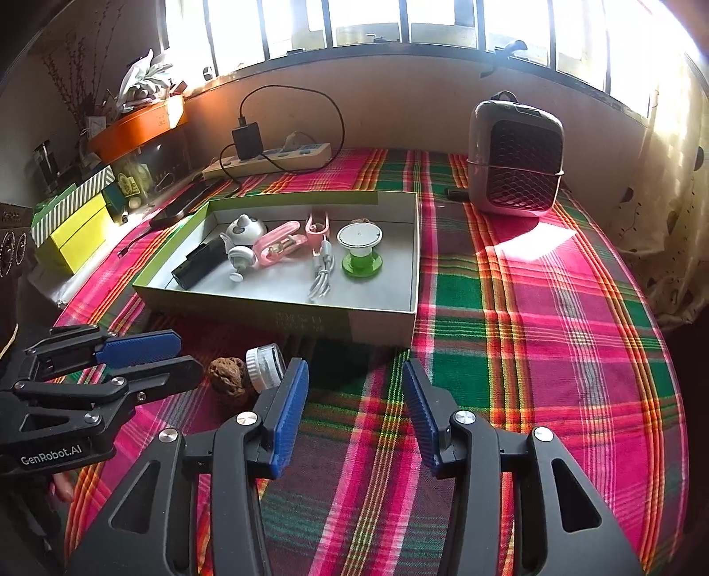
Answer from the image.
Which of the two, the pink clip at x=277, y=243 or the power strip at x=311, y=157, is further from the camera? power strip
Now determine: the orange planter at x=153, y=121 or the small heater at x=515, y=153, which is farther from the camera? orange planter
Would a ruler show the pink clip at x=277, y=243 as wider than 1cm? yes
